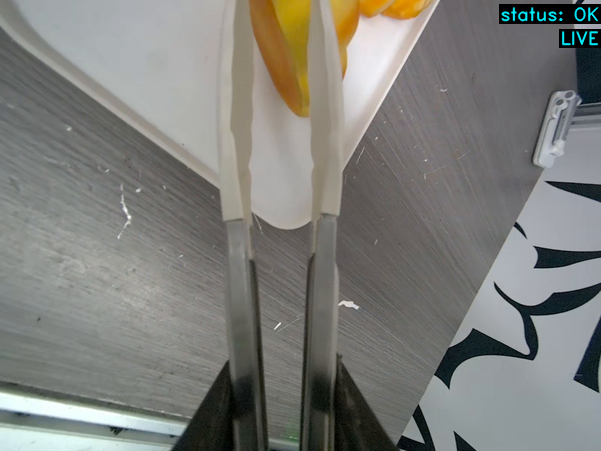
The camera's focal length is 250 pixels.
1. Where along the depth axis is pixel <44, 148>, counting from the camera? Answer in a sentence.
Measured from the camera, pixel <44, 148> is 0.125 m away.
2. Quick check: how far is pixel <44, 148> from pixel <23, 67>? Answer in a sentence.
Measured point to point, pixel <44, 148> and pixel <23, 67> are 0.036 m apart.
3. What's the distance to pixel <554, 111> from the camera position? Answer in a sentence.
The depth of pixel <554, 111> is 0.445 m.
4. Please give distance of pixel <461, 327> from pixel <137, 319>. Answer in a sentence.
The Euclidean distance from pixel <461, 327> to pixel <137, 319> measures 0.566 m.
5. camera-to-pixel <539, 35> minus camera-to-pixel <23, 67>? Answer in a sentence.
Along the optical axis, pixel <539, 35> is offset behind pixel <23, 67> by 0.272 m.
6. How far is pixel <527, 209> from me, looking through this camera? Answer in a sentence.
From where the picture was taken, pixel <527, 209> is about 0.555 m away.
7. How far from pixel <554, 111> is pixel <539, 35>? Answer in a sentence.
The estimated distance from pixel <554, 111> to pixel <539, 35> is 0.122 m.
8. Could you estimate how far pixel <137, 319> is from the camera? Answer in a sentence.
Pixel <137, 319> sits 0.167 m from the camera.
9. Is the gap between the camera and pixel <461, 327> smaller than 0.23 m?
No
